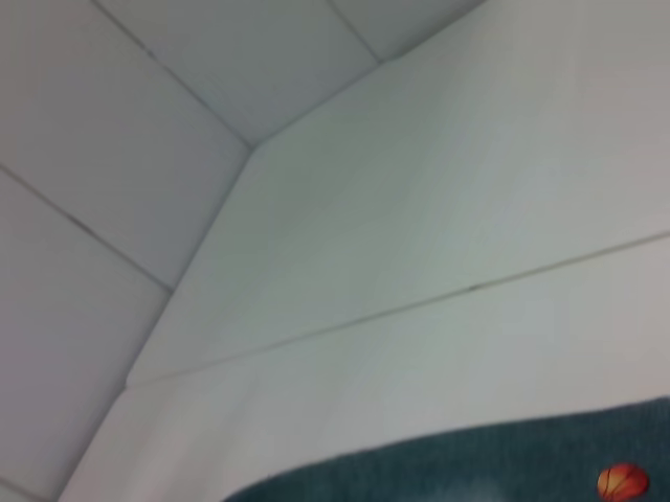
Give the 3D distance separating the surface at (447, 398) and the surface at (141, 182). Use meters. about 0.839 m
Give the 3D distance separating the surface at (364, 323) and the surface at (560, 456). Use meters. about 0.284 m
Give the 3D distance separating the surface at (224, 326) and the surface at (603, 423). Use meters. about 0.600 m
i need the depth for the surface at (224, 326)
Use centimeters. about 88.5 cm
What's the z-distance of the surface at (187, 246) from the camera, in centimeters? about 118.8 cm
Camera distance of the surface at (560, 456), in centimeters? about 37.8 cm
